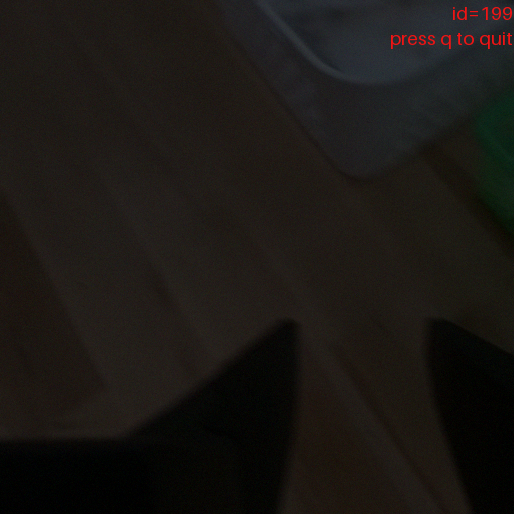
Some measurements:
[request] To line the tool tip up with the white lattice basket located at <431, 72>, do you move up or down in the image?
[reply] up
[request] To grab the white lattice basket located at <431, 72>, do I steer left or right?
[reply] right
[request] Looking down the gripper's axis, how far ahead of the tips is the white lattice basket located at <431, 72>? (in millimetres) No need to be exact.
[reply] 62 millimetres
